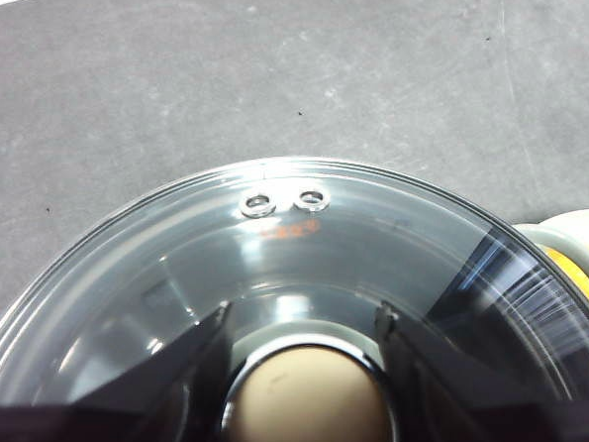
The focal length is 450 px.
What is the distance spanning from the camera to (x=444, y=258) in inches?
6.40

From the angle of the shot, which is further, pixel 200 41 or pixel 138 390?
pixel 200 41

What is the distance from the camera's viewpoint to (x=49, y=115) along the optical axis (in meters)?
0.415

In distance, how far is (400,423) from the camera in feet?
0.323

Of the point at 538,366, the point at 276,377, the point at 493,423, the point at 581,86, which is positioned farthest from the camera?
the point at 581,86

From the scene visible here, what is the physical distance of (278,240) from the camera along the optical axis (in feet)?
0.545

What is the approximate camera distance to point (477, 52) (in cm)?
46.7

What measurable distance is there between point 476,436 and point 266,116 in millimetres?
373

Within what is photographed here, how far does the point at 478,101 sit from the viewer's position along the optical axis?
0.429m

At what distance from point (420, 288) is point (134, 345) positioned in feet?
0.334

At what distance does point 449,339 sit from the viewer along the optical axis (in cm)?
15.6

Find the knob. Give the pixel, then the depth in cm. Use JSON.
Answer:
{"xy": [304, 409], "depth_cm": 9.5}

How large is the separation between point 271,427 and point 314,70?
40.5 centimetres

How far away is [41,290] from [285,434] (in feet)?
0.341

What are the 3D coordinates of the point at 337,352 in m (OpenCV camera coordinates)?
(0.010, 0.029, 0.100)

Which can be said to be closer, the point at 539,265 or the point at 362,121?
the point at 539,265

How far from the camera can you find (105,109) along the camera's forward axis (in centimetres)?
42.0

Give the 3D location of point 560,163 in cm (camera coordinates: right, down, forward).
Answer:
(23.3, -5.1, 39.0)
